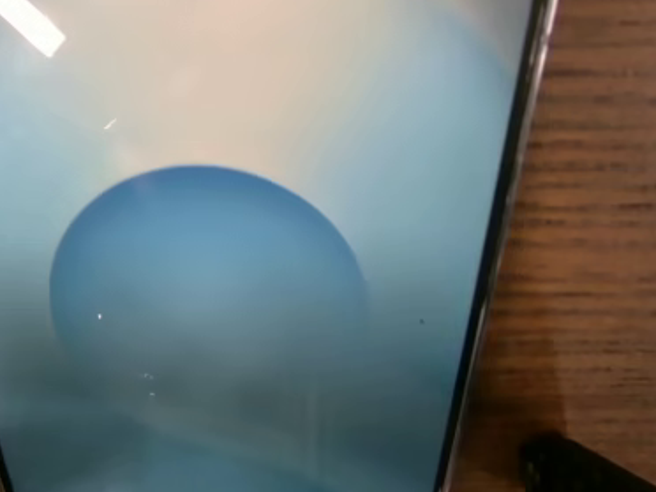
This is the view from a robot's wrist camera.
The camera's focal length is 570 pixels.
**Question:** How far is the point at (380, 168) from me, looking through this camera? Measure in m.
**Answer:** Relative to the camera, the point at (380, 168) sits at a depth of 0.068 meters.

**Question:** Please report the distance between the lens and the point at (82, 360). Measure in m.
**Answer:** The range from the camera to the point at (82, 360) is 0.075 meters.

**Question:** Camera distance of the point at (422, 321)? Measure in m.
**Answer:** From the lens, the point at (422, 321) is about 0.077 meters away.

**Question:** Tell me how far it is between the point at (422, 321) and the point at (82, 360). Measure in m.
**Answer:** The straight-line distance between the point at (422, 321) and the point at (82, 360) is 0.047 meters.

